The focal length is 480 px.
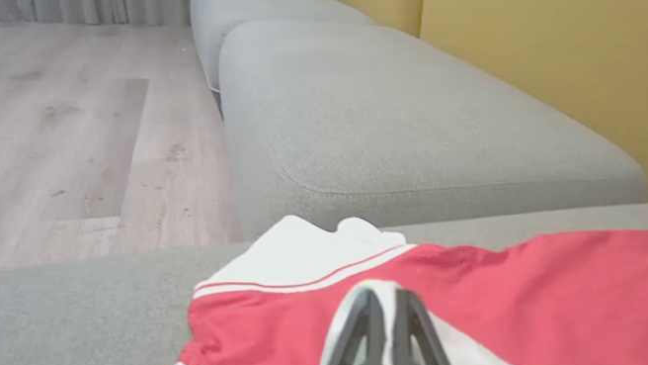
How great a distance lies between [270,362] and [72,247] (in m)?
0.911

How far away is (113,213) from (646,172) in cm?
108.2

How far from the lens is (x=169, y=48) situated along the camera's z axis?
2.754 m

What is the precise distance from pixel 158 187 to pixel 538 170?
0.967m

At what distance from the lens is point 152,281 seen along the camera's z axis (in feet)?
1.070

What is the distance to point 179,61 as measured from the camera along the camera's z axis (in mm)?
2524

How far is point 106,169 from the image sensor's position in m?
1.374

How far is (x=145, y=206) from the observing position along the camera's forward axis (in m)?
1.196

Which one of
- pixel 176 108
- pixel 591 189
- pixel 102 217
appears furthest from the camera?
pixel 176 108

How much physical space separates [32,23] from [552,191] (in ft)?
11.294

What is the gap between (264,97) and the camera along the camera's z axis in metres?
0.837

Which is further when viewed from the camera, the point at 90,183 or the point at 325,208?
the point at 90,183

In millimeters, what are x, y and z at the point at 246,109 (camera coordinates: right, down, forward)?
(-129, -121, 880)

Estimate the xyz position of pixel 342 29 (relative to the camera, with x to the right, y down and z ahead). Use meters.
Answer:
(0.051, -0.382, 1.304)

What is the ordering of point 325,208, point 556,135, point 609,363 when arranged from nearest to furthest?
point 609,363, point 325,208, point 556,135

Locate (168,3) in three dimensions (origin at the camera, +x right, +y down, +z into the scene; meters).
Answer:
(-0.964, -1.108, 3.394)

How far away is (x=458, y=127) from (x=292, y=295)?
0.460m

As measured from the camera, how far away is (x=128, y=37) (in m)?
3.012

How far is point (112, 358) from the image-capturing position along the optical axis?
0.253 meters

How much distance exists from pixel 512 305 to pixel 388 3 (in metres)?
1.666

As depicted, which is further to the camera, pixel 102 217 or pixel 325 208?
pixel 102 217

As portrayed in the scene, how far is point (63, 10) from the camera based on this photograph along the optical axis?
3.287 m

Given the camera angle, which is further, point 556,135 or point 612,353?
point 556,135
